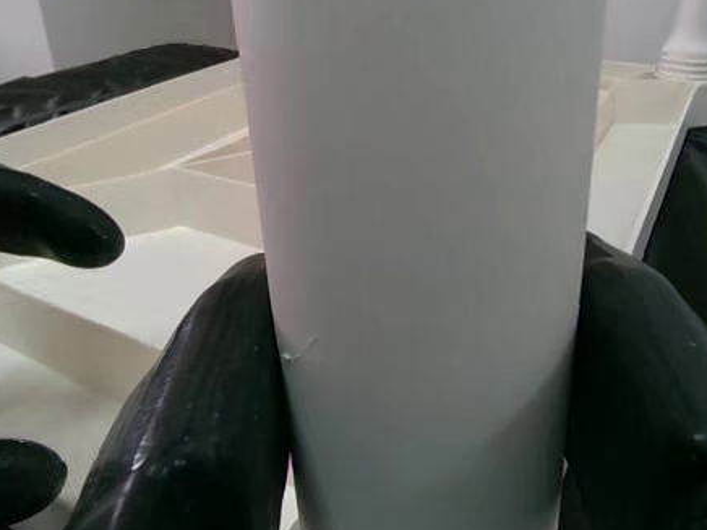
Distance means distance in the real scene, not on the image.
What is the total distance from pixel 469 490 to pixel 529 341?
1.8cm

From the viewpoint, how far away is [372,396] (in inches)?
2.66

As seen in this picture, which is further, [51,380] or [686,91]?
[686,91]

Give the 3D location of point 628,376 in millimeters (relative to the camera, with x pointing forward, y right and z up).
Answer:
(63, 26, -11)

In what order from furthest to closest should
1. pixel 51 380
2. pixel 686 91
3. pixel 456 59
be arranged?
pixel 686 91
pixel 51 380
pixel 456 59

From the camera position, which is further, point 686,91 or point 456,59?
point 686,91

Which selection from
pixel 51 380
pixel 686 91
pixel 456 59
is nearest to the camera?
pixel 456 59

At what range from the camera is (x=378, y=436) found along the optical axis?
0.070 metres

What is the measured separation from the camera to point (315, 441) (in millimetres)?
74

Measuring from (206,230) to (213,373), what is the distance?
30.9 centimetres

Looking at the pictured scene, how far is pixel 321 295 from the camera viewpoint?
0.214 ft

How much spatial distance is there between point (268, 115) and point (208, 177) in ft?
1.074

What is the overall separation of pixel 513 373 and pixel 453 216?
0.018 metres

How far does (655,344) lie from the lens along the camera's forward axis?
6.3 cm

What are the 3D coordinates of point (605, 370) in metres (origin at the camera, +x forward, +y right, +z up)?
(0.067, 0.025, -0.011)

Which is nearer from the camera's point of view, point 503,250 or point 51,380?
point 503,250

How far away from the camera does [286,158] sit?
0.206ft

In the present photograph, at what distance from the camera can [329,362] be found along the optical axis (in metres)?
0.068

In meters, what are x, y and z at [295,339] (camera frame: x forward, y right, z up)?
(0.069, -0.006, -0.008)

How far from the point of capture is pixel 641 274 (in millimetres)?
72

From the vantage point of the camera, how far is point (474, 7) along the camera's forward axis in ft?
0.179

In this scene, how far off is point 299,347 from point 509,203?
0.026m
